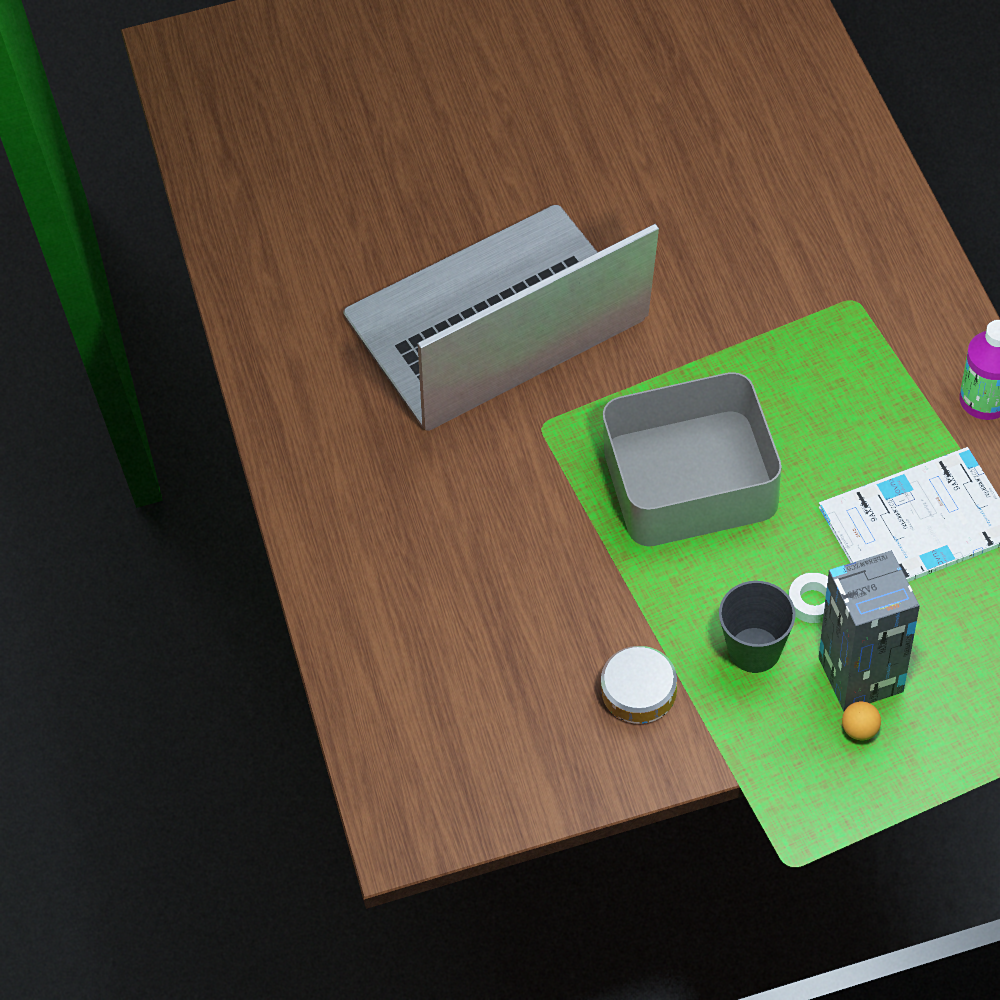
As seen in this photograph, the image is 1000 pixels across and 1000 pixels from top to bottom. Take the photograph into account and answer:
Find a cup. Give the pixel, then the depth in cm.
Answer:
[756, 624], 256.6 cm

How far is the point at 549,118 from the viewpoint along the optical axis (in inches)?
118.95

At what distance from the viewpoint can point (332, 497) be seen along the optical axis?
2.71 metres

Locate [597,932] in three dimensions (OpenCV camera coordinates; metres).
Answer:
(0.138, 0.610, 3.168)

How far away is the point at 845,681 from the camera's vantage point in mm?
2461

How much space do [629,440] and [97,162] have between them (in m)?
1.65

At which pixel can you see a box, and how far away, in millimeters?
[868, 629], 2364 millimeters

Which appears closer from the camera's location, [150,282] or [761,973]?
[761,973]

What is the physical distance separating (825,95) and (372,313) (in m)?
0.69

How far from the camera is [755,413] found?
267.7 centimetres

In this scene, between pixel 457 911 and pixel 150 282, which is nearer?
pixel 457 911

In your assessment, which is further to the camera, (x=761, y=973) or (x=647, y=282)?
(x=761, y=973)

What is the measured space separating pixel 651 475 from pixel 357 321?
43.6 centimetres

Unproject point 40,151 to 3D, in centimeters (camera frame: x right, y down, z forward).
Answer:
(-59.5, -45.1, 290.8)

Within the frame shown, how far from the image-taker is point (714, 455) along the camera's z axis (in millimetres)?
2705

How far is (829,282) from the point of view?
2.84m

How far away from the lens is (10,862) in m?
3.28

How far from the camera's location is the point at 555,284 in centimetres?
261.8

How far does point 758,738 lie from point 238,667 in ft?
3.81
